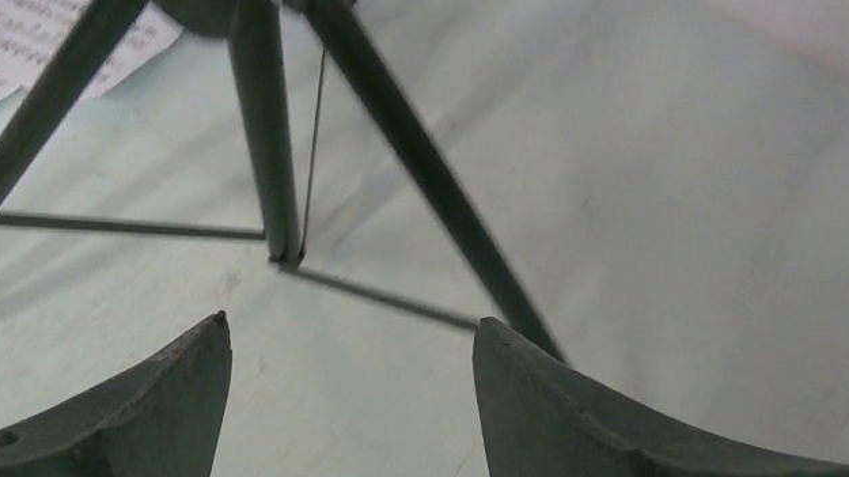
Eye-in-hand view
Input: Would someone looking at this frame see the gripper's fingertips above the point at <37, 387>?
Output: Yes.
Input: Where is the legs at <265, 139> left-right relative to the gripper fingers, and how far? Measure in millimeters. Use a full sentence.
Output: The TCP must translate sideways to align with the legs at <265, 139>, by 34mm left.
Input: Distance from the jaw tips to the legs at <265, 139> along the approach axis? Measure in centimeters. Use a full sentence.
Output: The forward distance from the fingertips along the gripper's pointing direction to the legs at <265, 139> is 10.2cm.
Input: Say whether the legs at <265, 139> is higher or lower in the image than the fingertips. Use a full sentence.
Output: The legs at <265, 139> is higher in the image.
